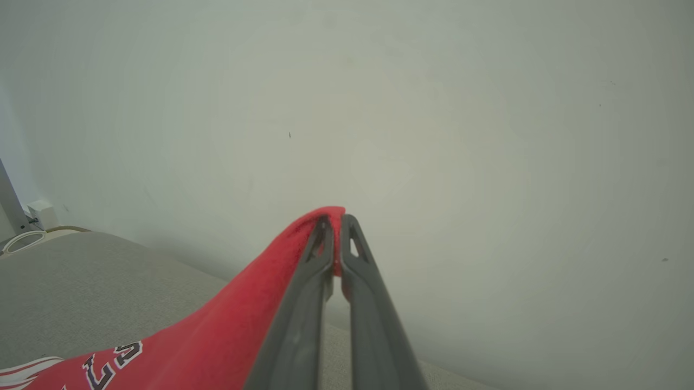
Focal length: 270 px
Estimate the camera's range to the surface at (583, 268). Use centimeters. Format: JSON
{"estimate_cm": 35}

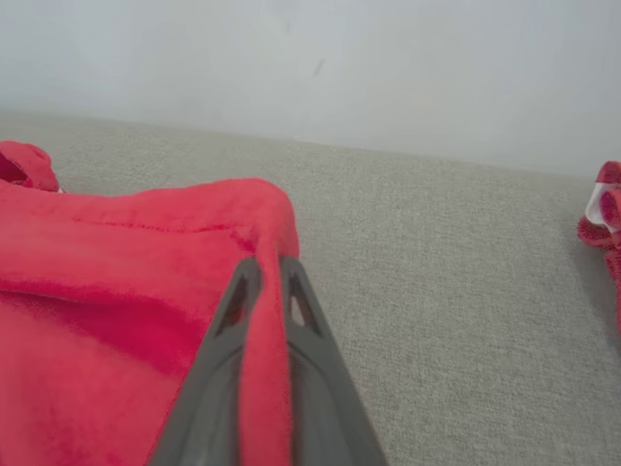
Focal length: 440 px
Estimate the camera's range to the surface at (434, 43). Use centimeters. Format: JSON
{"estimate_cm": 40}

